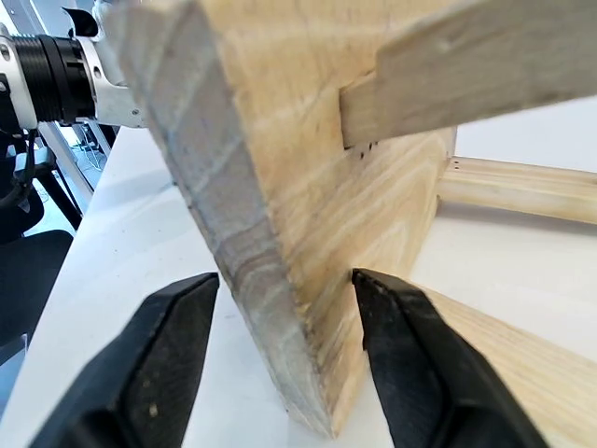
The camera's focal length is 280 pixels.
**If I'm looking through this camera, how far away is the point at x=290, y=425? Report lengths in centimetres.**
12.3 centimetres

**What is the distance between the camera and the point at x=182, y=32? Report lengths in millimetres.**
54 millimetres

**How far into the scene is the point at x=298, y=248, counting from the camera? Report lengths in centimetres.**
7.3 centimetres

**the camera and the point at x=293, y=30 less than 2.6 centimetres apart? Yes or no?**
no

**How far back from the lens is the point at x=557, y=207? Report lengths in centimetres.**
17.9 centimetres

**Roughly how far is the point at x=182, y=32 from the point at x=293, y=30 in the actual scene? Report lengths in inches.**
0.9 inches

